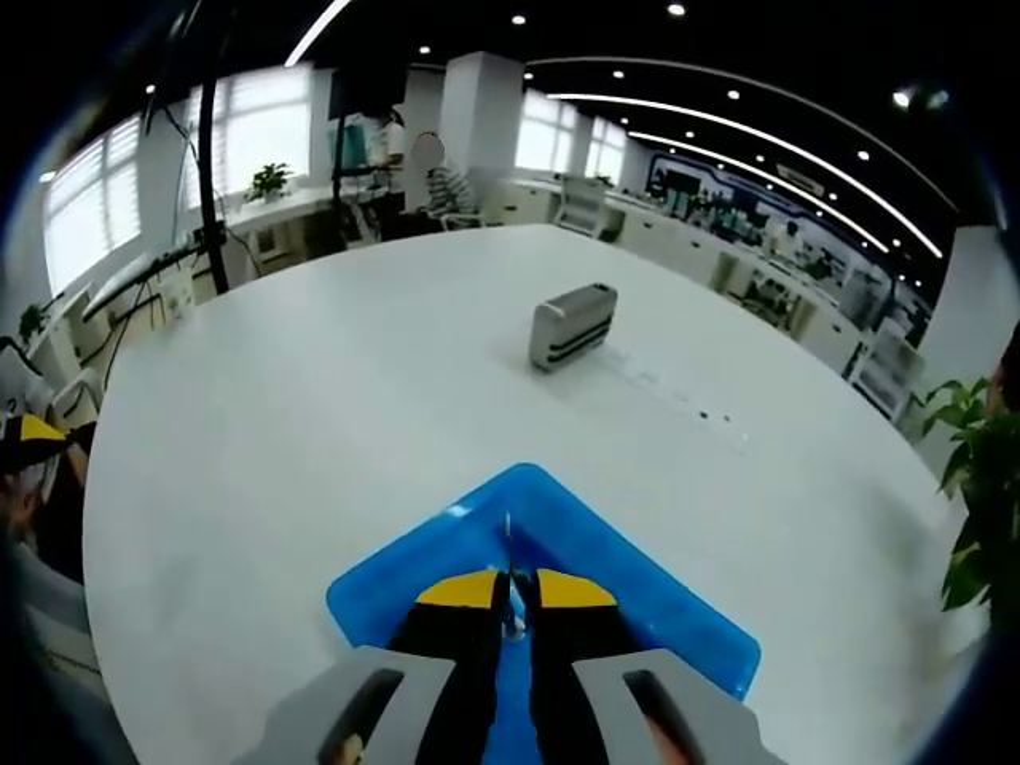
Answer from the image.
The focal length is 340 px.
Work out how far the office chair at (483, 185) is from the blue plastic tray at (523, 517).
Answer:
2356mm.
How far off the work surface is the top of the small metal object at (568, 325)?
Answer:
68mm.
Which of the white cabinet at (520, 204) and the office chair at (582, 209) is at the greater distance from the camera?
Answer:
The white cabinet.
